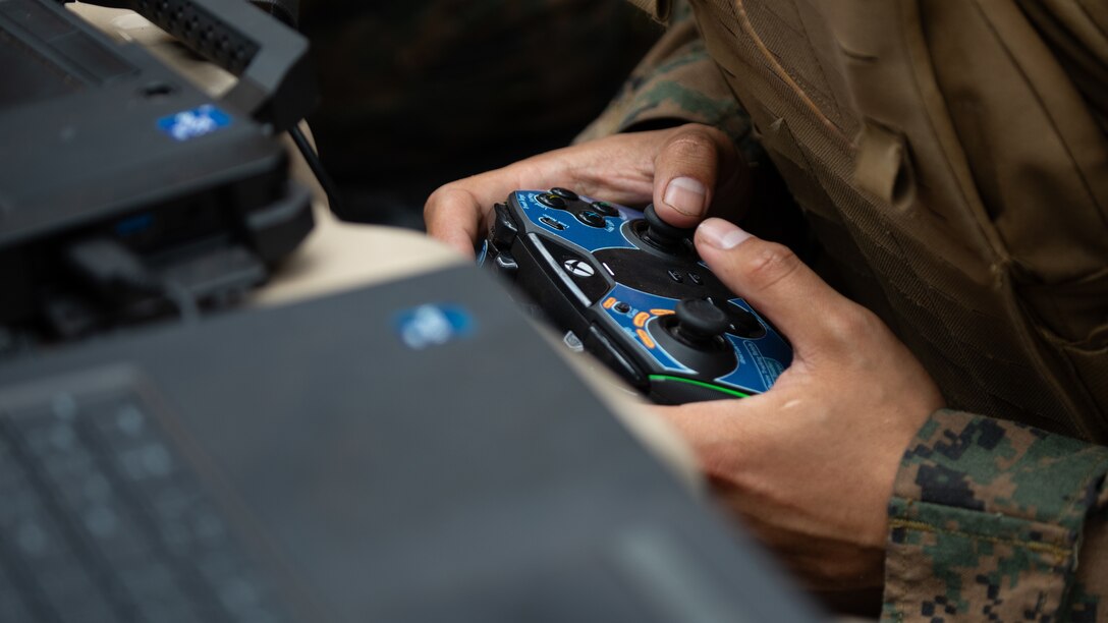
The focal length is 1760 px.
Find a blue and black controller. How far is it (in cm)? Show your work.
Position in the image: (632, 297)
Edges: (495, 209), (772, 384)
Apparent size = √((772 − 495)² + (384 − 209)²) = 328 px
Physical size ≈ 12.8 cm
Depth = focal length × physical size / apparent size = 1760 × 12.8 / 328 = 68.7 cm
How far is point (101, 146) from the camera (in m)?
0.544
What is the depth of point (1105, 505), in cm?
66.2
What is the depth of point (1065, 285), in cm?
67.7
